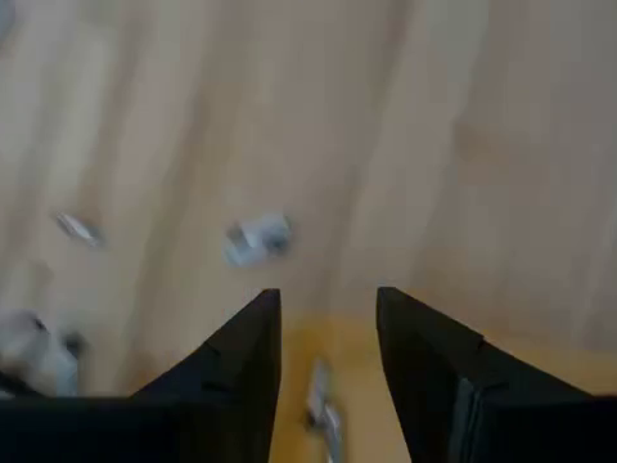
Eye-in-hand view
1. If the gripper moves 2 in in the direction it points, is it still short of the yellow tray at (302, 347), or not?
yes
